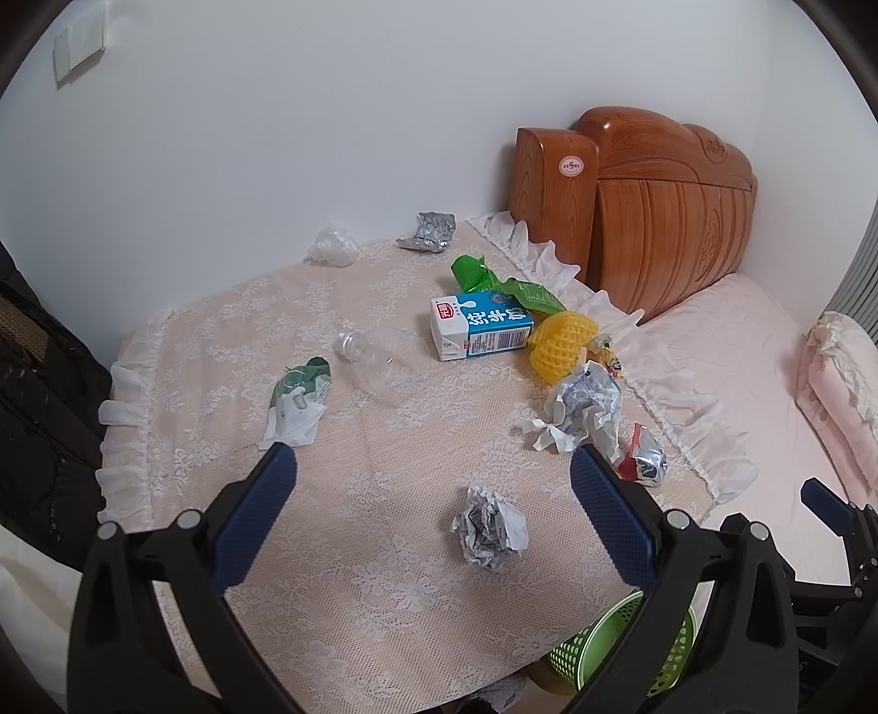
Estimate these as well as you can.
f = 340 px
### Should the operator aim the camera further right or left to push the brown wooden headboard at (641, 199) out of the frame sooner?
left

### If the gripper is at the image centre, which way, right or left, must it move in the image to get away from the brown wooden headboard at (641, 199)?
left

